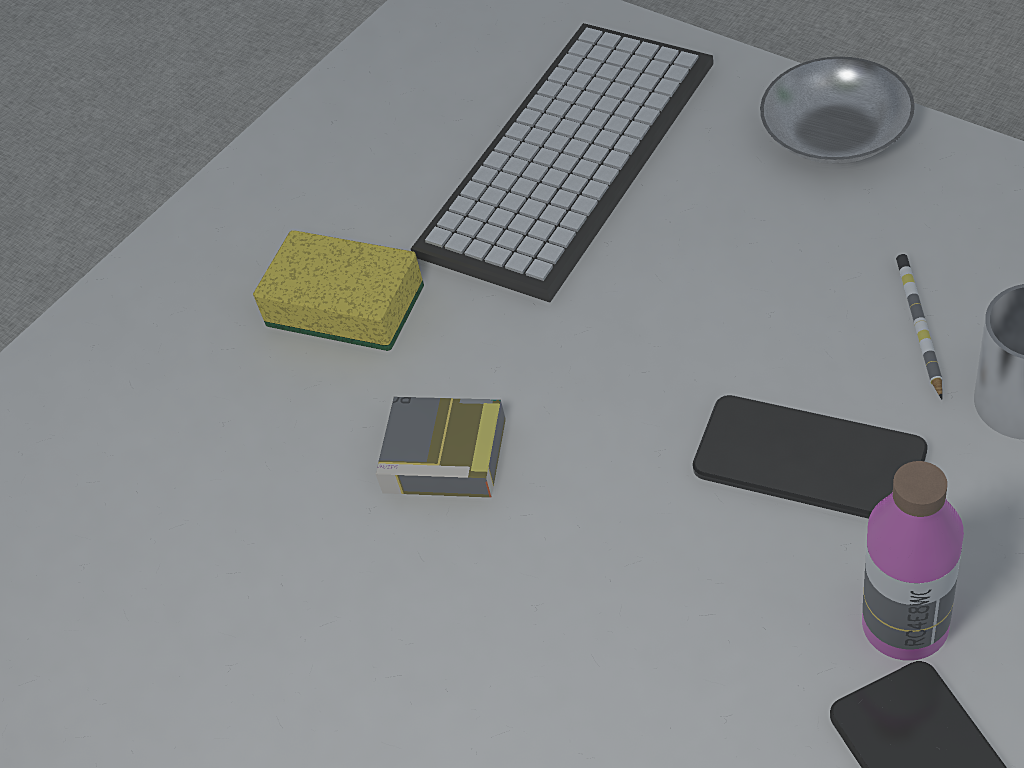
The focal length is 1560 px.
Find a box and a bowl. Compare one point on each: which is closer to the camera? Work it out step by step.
Box: at (441, 447), depth ~ 112.8 cm
Bowl: at (837, 109), depth ~ 131.7 cm
Depths: 112.8 < 131.7
Closer: box
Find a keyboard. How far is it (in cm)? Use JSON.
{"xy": [563, 161], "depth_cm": 130.7}
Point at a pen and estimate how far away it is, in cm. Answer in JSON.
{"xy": [920, 323], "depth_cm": 115.8}
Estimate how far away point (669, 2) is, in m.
2.486
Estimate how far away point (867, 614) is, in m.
0.994
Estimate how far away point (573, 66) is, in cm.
138.0
